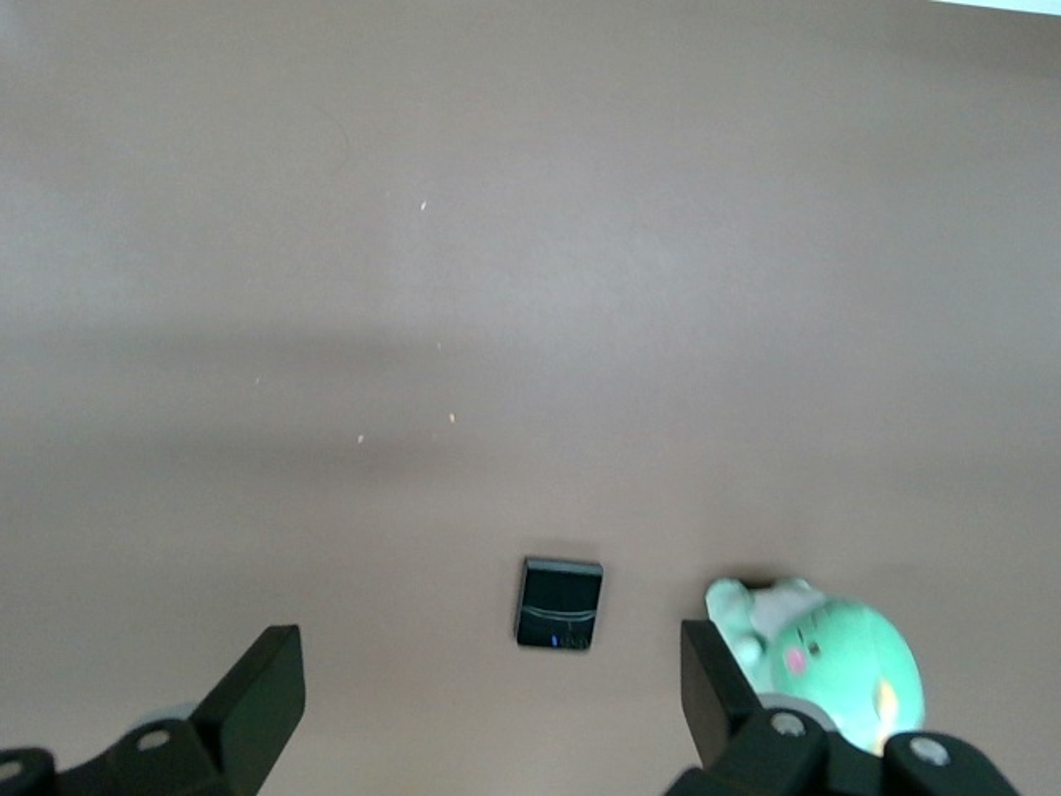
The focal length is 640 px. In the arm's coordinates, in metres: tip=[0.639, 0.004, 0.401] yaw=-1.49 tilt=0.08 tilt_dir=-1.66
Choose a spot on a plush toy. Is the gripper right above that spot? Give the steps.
Plush toy: pixel (804, 645)
Spot straight below the gripper: (483, 410)
Error right in the image ~ 0.229 m
Error up in the image ~ -0.161 m
Image right, in the arm's axes = (cos(yaw), sin(yaw)) = (cos(-1.49), sin(-1.49)) = (0.081, -0.997)
Image up, in the arm's axes = (-sin(yaw), cos(yaw)) = (0.997, 0.081)
Move = error right * image right + error up * image up = 0.229 * (0.081, -0.997) + (-0.161) * (0.997, 0.081) = (-0.142, -0.241) m
New position = tip + move = (0.639, 0.004) + (-0.142, -0.241) = (0.497, -0.237) m
Distance to move = sqrt((-0.142)**2 + (-0.241)**2) = 0.280 m
Lined up (within 0.02 m)? 0.280 >= 0.02, so no
